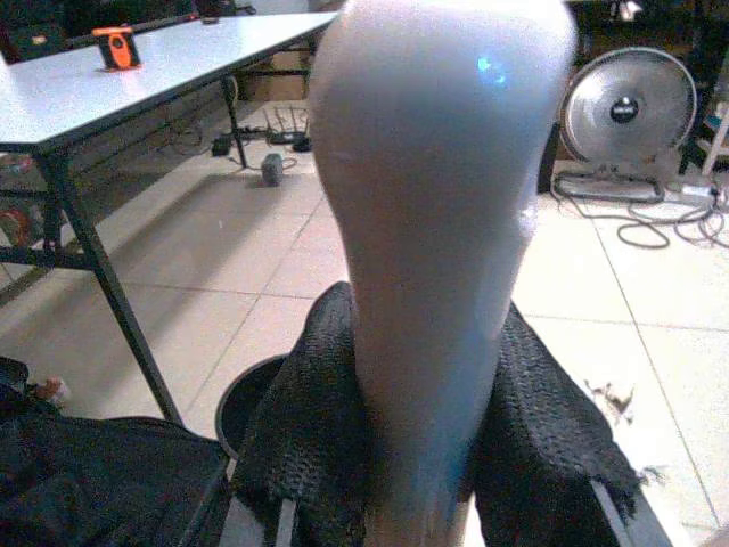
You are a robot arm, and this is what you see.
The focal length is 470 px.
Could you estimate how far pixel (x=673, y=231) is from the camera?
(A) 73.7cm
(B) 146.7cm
(B)

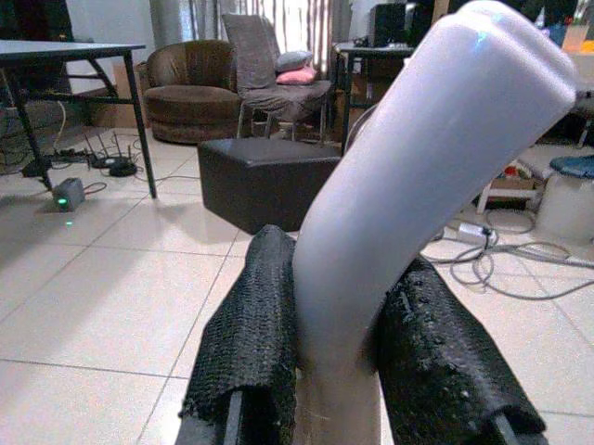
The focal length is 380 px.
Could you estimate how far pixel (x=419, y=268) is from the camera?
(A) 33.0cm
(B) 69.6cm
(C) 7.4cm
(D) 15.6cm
(C)

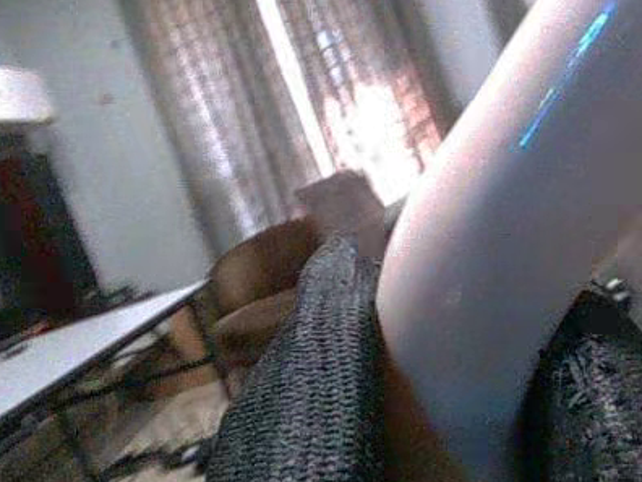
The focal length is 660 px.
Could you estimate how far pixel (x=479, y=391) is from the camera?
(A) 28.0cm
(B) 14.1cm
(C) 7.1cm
(C)

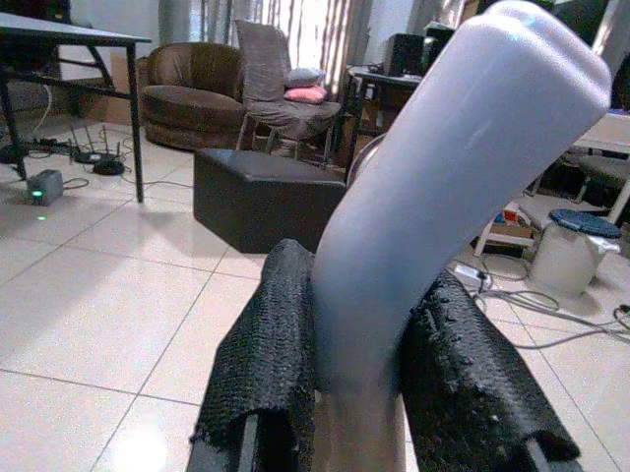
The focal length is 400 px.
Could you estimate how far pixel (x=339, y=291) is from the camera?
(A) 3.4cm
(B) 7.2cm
(B)

